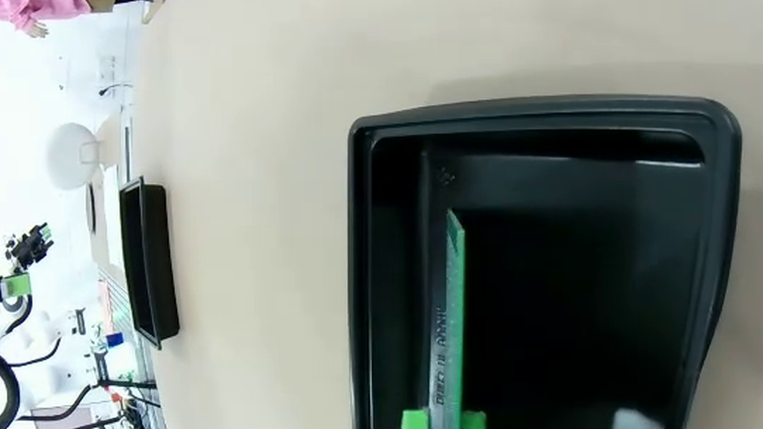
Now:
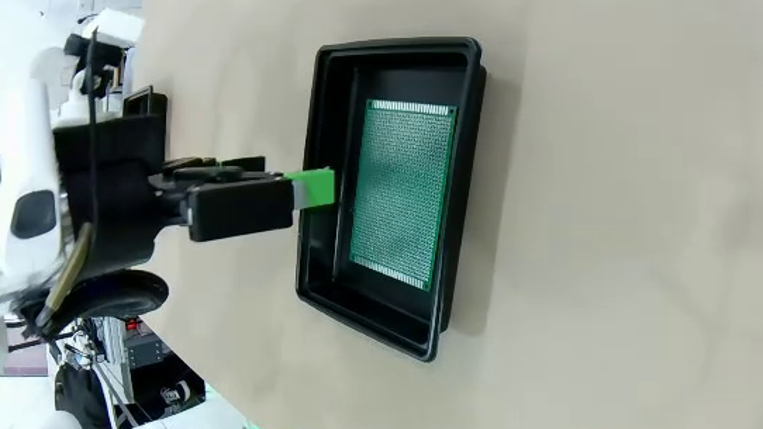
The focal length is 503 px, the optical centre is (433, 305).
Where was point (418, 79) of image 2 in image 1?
[554, 175]
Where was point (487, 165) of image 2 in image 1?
[720, 361]
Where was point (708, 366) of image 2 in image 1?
out of view
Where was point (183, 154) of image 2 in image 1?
[190, 265]
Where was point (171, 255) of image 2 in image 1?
[194, 386]
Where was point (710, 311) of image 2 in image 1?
out of view
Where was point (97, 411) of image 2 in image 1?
out of view
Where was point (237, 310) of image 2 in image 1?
out of view
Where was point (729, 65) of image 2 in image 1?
out of view
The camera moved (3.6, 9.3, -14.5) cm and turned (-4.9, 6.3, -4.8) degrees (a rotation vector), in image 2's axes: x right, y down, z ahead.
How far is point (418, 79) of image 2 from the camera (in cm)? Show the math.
Match in image 1: (554, 175)
Lens distortion: too large to triangulate
Depth ≈ 30.5 cm
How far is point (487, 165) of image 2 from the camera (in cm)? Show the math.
Match in image 1: (720, 361)
Lens distortion: too large to triangulate
Depth ≈ 28.4 cm
